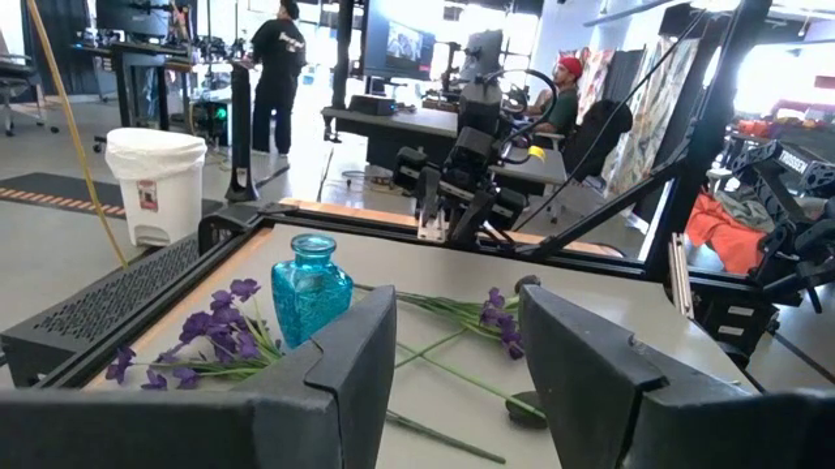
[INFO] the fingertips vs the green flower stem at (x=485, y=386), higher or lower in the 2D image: higher
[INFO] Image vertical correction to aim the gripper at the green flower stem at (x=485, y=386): down
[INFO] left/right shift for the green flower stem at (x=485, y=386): 58mm right
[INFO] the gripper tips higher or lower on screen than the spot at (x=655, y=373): higher
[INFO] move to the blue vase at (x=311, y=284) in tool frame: 121mm left, 132mm down, 285mm forward
